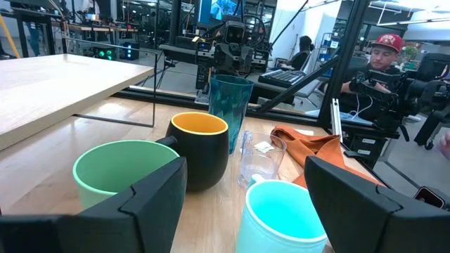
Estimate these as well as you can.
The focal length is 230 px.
Query: If a marble started at the green cup and rolled straight toward the right edge of the photo, would it cross the photo's centre line?
Result: yes
Query: Listing the green cup and the light blue mug seen at column 271, row 234 by position from left to right, someone accidentally reversed the order. Which ended up last, the light blue mug seen at column 271, row 234 or the green cup?
Result: the green cup
Query: From the camera's view, does putting your hand on the left side of the light blue mug seen at column 271, row 234 and pushing move the light blue mug seen at column 271, row 234 toward the black mug seen at column 197, row 126?
Result: no
Query: Of the black mug seen at column 197, row 126 and the green cup, is the green cup the one that isn't nearer the camera?
Result: no
Query: A graduated filter darkens the photo progressively toward its top edge. Which of the green cup or the light blue mug seen at column 271, row 234 gets darkened more?
Result: the green cup
